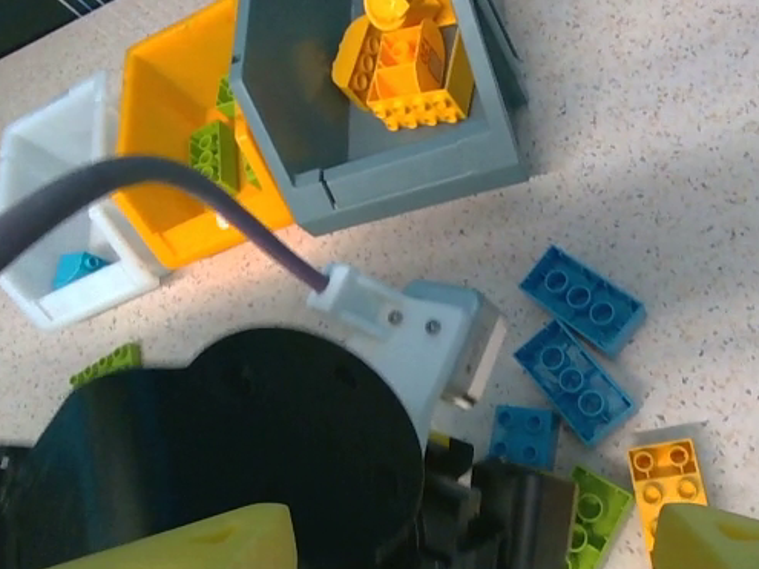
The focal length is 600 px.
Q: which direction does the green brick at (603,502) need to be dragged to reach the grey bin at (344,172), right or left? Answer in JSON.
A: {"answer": "left"}
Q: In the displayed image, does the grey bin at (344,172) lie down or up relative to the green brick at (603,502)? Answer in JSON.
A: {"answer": "up"}
